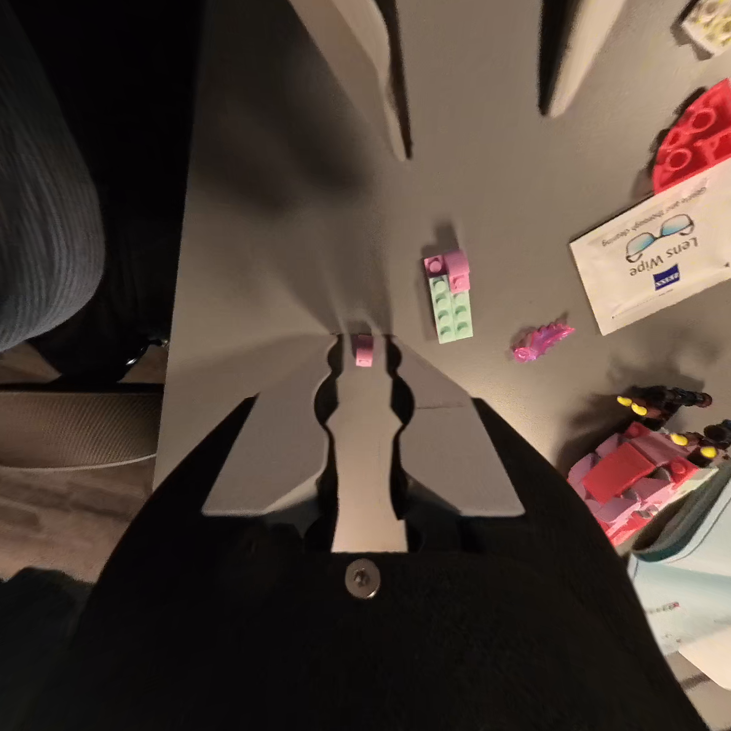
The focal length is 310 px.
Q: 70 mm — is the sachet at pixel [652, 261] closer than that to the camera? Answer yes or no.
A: No
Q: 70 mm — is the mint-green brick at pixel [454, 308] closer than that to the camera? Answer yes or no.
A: No
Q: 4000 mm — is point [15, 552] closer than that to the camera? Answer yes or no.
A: Yes
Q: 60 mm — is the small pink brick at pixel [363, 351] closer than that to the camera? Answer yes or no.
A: No
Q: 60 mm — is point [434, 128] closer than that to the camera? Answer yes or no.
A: No
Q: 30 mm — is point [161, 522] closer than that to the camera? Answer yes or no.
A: No
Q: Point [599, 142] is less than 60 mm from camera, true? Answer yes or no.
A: No
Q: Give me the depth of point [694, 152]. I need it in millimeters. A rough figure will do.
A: 110
